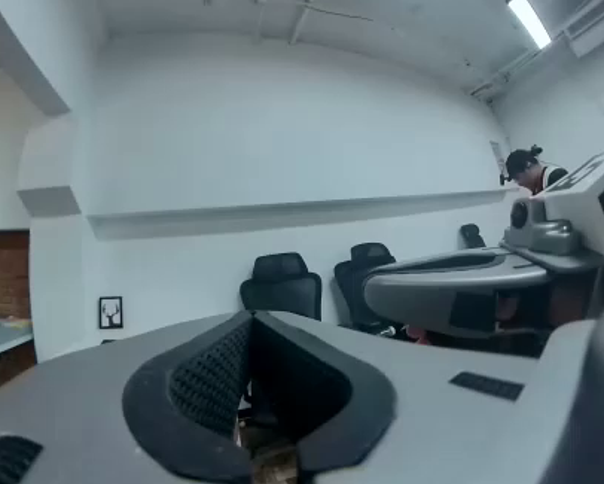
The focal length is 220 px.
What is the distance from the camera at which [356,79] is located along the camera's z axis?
74.40 inches

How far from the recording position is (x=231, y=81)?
4.572ft

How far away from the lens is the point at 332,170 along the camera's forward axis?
5.392 ft

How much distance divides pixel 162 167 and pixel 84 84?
3.054 feet

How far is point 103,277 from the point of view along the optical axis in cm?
111.8

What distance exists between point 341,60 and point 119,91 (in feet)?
6.867

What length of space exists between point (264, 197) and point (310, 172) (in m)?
0.401

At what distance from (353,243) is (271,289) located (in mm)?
777

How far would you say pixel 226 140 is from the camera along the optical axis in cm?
134.8

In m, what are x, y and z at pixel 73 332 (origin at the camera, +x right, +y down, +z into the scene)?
(-1.268, 0.612, 0.879)

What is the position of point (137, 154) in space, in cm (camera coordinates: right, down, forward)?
(-103.9, -54.1, 110.6)

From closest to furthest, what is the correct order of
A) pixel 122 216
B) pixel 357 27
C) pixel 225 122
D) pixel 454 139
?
pixel 122 216 → pixel 225 122 → pixel 357 27 → pixel 454 139

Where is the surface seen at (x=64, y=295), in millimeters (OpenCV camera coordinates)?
(-1337, 393, 871)

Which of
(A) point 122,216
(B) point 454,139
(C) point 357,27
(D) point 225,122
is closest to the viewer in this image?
(A) point 122,216

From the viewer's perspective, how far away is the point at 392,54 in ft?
6.648

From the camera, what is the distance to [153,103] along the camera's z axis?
1153 millimetres

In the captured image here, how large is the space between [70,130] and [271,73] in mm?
1585

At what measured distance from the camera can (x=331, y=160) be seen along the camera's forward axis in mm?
1648

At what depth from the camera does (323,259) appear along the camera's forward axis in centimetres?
172.9

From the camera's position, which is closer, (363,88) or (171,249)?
(171,249)

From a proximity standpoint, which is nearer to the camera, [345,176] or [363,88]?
[345,176]

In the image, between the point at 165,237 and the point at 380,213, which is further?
the point at 380,213

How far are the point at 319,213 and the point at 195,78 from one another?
144.4 cm
